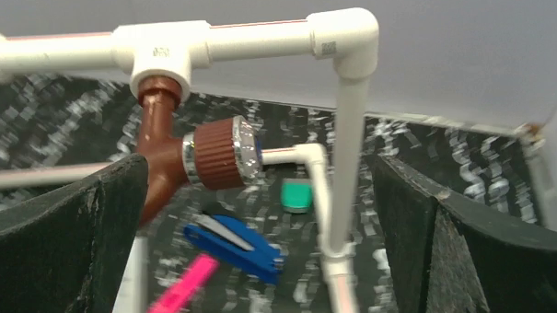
Input: In which direction and by how much should the end effector translate sideways to align with the brown faucet? Reply in plain English.
Output: That's 2.5cm left.
Input: How much more forward travel do the fingers need to be level with the brown faucet? Reply in plain English.
Output: Around 2.9cm forward.
